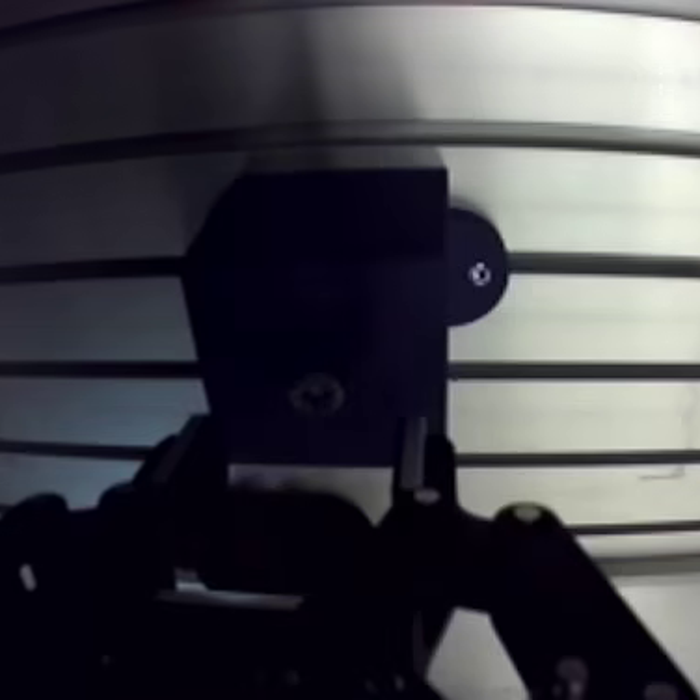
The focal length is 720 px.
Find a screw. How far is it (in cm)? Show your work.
Position in the image: (319, 397)
Opposite edges: (289, 395), (345, 395)
Span in pixels = 345 - 289 = 56 px
Physical span ~ 1.6 cm
Depth = focal length * physical span / span in pixels = 720 * 1.6 / 56 = 20.6 cm
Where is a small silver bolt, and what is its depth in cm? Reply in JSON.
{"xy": [479, 272], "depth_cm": 25.5}
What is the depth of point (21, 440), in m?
0.32
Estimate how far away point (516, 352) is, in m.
0.29
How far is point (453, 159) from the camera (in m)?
0.24
